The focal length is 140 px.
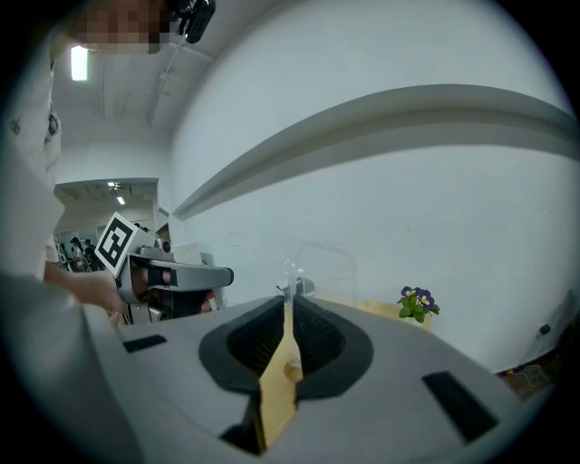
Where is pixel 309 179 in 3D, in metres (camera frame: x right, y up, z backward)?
(0.094, 0.236, -0.620)

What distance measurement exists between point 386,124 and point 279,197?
60.1cm

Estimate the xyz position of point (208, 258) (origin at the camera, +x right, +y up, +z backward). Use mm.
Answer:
(-923, -329, -1421)

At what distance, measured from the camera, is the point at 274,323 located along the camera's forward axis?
9.2cm

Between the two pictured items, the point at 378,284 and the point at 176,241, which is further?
the point at 176,241

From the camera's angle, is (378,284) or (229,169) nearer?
(378,284)

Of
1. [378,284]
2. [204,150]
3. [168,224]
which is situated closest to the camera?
[378,284]

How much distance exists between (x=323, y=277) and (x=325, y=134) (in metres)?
0.67

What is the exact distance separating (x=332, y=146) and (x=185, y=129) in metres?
1.88

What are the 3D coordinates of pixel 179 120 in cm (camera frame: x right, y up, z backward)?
(-170.1, 169.4, -143.6)

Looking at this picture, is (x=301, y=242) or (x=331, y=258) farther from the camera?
(x=301, y=242)

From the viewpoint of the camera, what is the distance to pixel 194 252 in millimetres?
1167

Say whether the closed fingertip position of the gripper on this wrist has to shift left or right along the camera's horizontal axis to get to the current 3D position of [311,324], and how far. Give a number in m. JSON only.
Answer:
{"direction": "right", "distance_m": 0.022}

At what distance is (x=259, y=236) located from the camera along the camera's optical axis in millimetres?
868

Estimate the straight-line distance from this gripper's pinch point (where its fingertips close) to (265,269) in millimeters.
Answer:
810

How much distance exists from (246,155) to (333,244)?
0.62m

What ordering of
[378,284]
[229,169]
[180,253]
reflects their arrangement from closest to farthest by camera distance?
[378,284] → [229,169] → [180,253]

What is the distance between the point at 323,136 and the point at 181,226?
2470mm

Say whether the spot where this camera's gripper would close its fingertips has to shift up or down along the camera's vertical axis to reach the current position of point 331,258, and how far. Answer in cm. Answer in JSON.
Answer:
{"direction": "down", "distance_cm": 8.0}

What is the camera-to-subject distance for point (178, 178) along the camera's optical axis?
140.7 centimetres

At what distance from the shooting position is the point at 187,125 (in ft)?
3.94

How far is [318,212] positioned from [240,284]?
910mm

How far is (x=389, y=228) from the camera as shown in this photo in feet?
1.50

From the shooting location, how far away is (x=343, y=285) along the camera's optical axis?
0.58 meters

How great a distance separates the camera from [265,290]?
91.4 cm

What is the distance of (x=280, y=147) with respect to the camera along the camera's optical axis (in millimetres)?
612

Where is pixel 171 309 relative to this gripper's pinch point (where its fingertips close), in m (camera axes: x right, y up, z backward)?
(-0.161, -0.061, -0.037)
